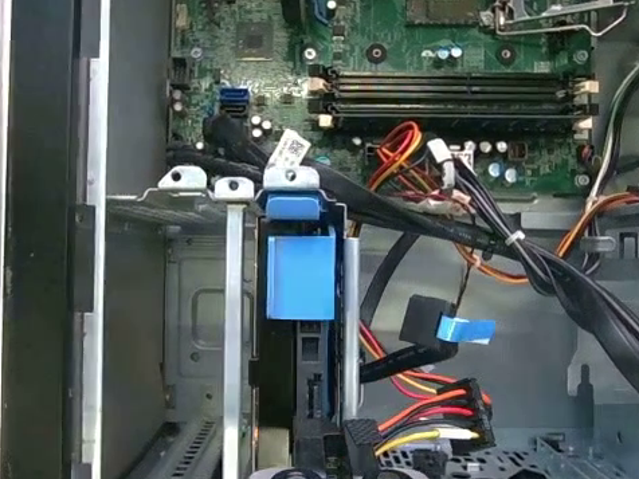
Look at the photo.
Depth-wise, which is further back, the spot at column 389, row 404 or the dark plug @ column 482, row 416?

the spot at column 389, row 404

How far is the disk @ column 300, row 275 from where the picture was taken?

6.6 in

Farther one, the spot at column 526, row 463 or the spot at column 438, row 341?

the spot at column 526, row 463

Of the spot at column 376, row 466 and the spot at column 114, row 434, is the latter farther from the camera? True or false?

true

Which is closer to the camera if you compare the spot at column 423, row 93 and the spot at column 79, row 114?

the spot at column 79, row 114

